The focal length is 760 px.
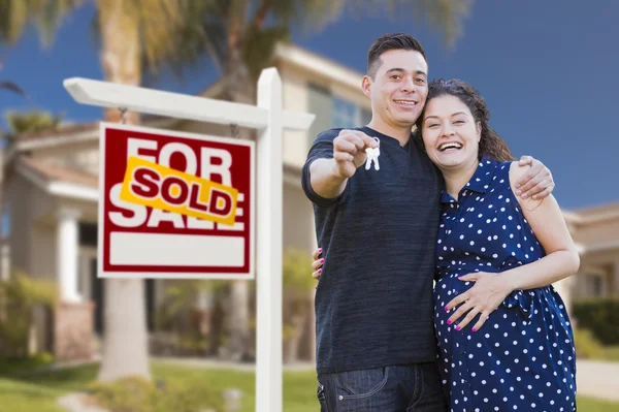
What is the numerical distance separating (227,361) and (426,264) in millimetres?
11469

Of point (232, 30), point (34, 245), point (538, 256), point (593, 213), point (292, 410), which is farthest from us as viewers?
point (593, 213)

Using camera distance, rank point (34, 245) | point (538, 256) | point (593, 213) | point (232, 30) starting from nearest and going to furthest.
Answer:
point (538, 256) → point (232, 30) → point (34, 245) → point (593, 213)

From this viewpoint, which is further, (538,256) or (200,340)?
(200,340)

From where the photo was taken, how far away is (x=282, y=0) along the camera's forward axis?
13414 millimetres

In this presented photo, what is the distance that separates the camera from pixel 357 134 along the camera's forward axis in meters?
2.10

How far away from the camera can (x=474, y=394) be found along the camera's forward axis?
2211 millimetres

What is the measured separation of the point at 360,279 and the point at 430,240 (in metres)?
0.26

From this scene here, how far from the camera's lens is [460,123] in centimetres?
242

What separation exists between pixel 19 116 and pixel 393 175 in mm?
19623

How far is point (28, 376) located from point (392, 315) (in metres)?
11.5

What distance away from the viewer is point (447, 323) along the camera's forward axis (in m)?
2.28

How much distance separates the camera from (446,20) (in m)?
13.8

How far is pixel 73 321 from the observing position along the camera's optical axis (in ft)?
47.7

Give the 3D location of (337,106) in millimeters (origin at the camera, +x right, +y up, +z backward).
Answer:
(662, 2311, -17703)

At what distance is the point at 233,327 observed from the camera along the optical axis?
13.5 m

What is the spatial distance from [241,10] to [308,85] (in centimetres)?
346

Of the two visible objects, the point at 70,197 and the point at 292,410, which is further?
the point at 70,197

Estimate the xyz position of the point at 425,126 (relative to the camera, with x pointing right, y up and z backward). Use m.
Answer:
(0.38, 0.26, -2.46)

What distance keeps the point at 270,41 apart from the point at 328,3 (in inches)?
49.8

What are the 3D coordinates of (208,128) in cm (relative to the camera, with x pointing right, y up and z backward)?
(-207, 159, -1562)

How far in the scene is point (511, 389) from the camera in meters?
2.16

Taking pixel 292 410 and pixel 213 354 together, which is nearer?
pixel 292 410
